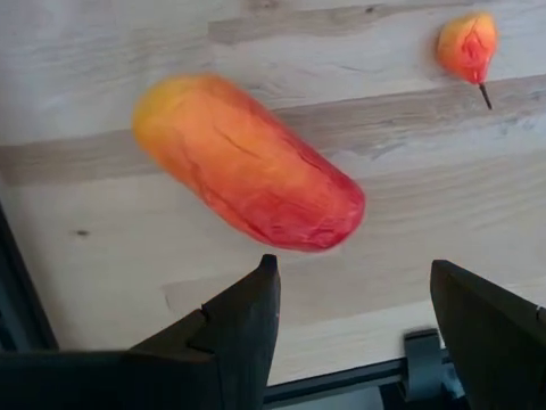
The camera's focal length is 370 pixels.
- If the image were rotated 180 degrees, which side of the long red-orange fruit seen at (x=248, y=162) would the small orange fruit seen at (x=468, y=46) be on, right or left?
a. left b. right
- a
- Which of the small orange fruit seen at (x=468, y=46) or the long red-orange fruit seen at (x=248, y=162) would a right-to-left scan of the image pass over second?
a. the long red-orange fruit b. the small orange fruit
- a
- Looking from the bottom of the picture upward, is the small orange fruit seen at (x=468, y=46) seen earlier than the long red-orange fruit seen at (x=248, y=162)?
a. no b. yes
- a
